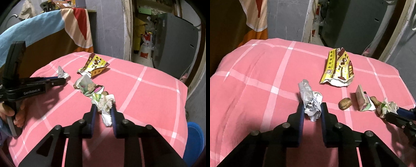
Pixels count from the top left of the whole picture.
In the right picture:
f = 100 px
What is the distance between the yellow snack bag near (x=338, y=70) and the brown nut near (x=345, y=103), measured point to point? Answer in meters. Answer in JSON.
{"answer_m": 0.062}
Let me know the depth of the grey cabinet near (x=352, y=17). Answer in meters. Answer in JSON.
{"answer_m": 0.771}
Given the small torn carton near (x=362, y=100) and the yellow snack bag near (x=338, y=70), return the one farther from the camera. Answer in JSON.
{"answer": "yellow snack bag"}
